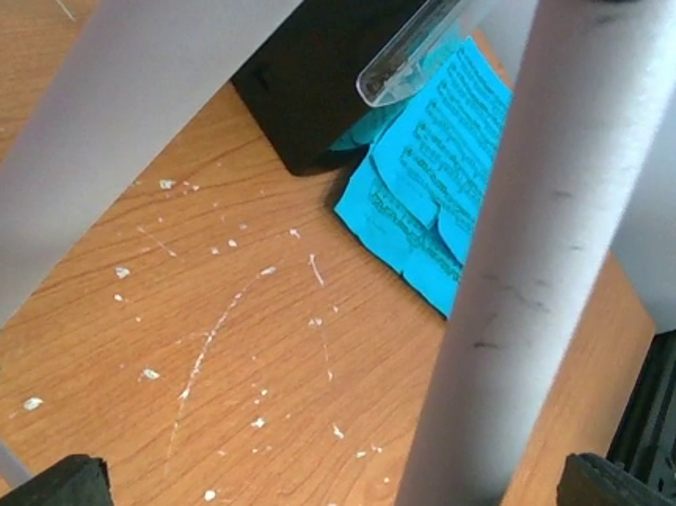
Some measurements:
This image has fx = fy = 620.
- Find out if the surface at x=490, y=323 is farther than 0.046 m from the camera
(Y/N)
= Y.
